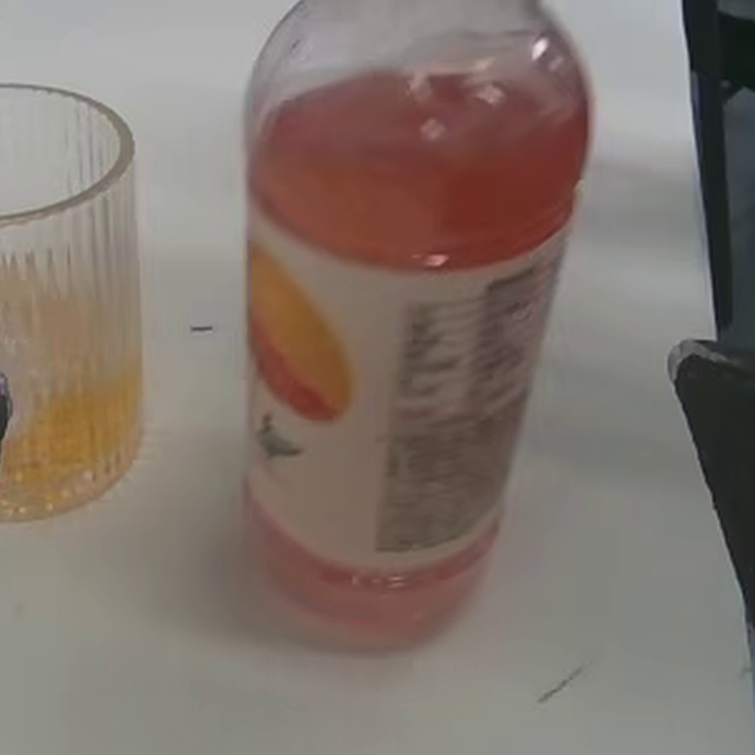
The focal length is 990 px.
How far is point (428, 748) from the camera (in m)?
0.208
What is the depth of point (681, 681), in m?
0.222
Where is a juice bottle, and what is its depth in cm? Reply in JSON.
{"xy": [416, 101], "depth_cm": 16.0}
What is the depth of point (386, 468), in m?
0.196
